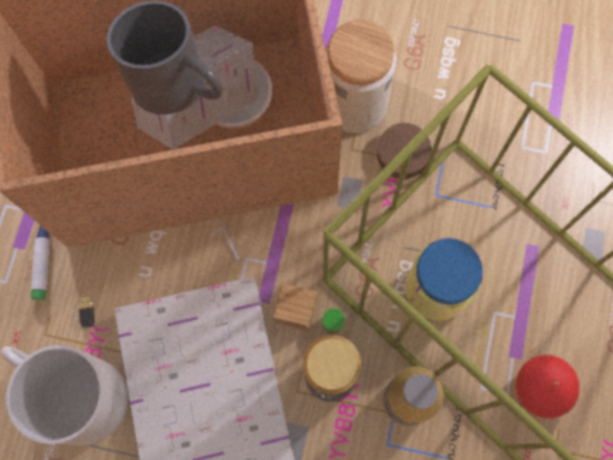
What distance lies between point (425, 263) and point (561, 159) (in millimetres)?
162

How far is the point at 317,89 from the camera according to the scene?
0.90 metres

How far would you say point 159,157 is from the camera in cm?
78.1

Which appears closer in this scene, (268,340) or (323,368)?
(323,368)

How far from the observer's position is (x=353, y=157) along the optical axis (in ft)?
3.31

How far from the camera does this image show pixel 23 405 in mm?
877

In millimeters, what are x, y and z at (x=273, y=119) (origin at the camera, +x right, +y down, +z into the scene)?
(-37, -125, 1018)

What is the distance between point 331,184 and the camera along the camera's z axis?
3.143 ft

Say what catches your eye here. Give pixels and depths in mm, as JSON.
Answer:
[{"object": "marker", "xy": [40, 265], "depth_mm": 969}, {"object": "cylinder", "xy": [397, 142], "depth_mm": 988}, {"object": "cube", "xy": [295, 306], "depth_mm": 932}, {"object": "book", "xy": [204, 399], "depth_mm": 929}]

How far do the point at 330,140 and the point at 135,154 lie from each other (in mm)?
285

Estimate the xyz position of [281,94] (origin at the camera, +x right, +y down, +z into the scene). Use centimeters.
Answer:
(-2.9, -15.5, 102.6)

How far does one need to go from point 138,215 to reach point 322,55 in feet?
0.87

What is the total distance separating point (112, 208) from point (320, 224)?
23.0 centimetres

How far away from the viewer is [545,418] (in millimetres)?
905

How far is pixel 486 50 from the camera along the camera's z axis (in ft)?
3.41

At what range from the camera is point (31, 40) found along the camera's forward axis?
0.93m
